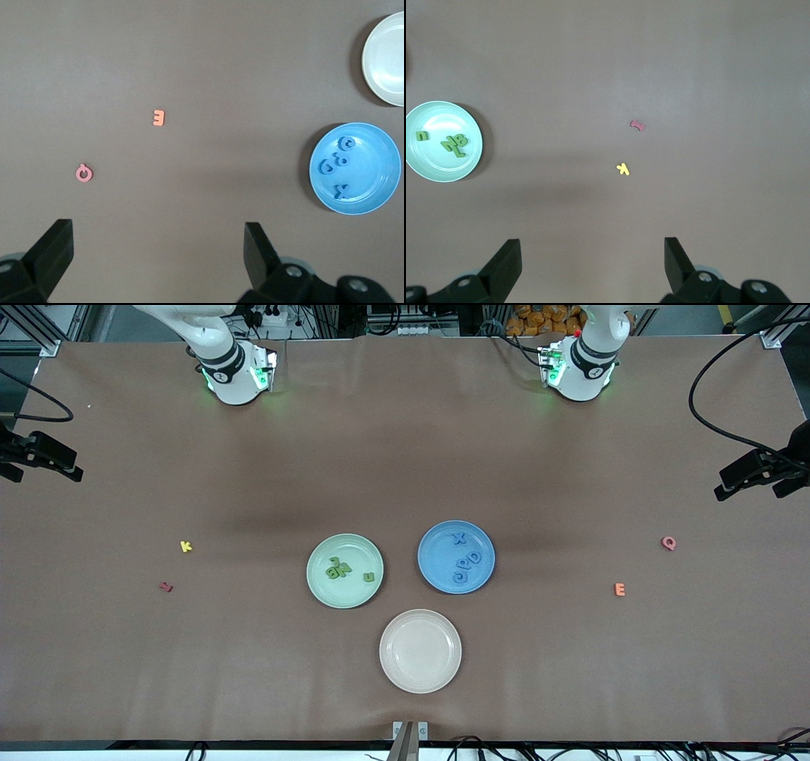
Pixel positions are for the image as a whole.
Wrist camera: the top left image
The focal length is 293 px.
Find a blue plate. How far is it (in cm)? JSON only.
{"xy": [380, 167], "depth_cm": 63.4}
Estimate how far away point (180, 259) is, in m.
0.64
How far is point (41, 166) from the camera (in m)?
0.62
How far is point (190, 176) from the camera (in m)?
0.63
